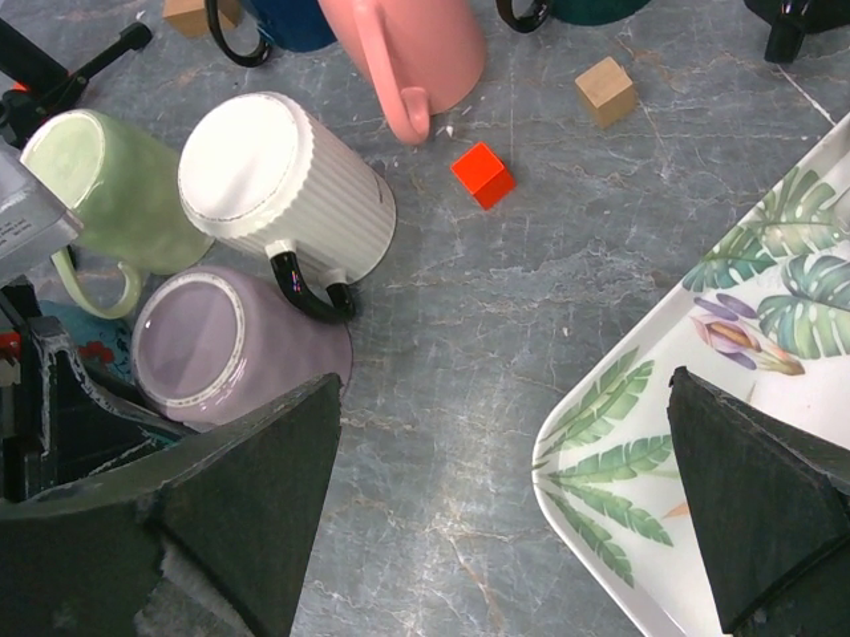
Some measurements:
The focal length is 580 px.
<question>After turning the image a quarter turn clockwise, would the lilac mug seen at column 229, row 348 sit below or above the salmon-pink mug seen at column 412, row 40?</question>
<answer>above</answer>
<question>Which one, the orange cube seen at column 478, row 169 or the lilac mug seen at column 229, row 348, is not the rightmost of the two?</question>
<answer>the lilac mug</answer>
